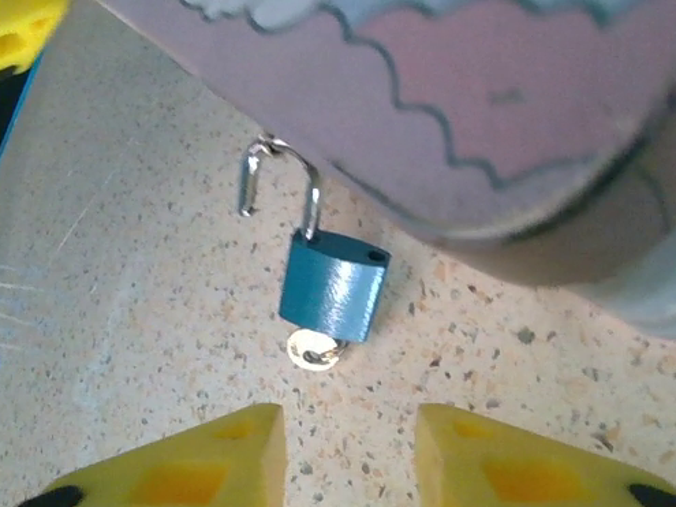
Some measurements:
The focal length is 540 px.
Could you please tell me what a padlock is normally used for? It is normally used to fasten things such as doors, lockers or boxes so they can't be opened without permission.
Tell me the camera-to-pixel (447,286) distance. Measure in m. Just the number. 0.131
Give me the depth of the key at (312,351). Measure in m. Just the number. 0.154
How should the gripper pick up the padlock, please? It should hold the padlock firmly by the flat sides of its body and avoid pulling on the parts that stick out.
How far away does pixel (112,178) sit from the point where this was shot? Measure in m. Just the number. 0.302
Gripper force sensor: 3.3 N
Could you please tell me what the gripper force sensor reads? The gripper force sensor reads 3.3 N.
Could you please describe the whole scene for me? An open blue padlock with a silver shackle lies on a speckled surface, with a key in its base. Above it is part of a rounded pinkish object with dark wavy lines, and a bit of something bright yellow shows in the top left corner. Two yellow and orange gripper fingers reach in from the bottom.
